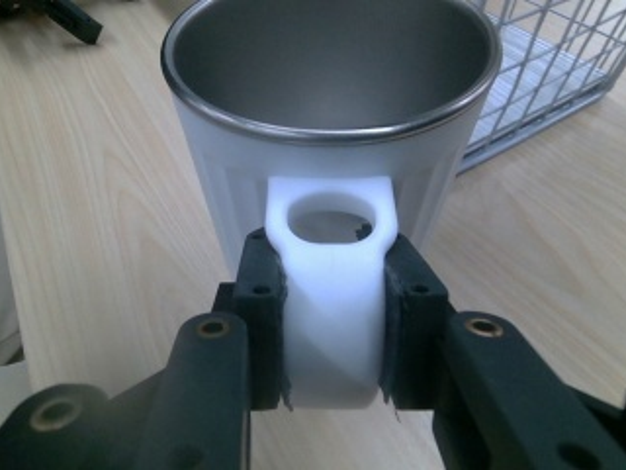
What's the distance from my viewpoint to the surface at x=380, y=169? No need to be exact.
8cm
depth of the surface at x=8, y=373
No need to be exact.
28cm
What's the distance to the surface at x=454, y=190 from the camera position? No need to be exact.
25cm
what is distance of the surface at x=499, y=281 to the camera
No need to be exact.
21cm
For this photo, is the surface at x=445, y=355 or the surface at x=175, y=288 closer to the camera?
The surface at x=445, y=355
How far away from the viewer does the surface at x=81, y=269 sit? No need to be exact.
22cm
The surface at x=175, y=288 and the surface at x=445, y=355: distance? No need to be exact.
17cm
